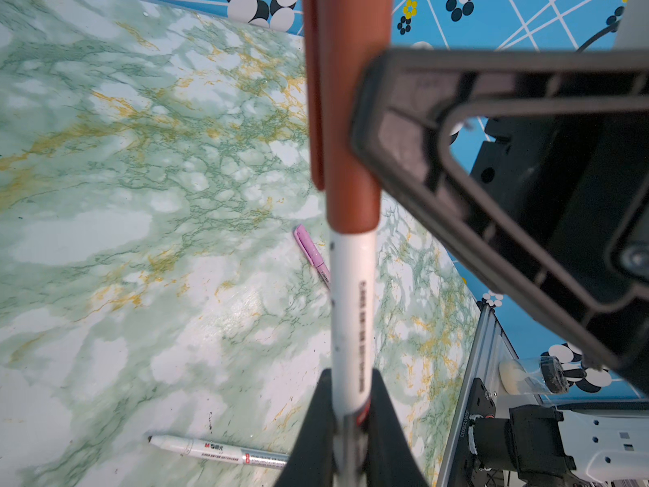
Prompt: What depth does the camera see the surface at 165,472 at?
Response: roughly 224 millimeters

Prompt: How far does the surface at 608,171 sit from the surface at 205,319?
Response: roughly 288 millimeters

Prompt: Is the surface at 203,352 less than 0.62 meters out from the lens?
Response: yes

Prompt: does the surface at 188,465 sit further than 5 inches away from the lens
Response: yes

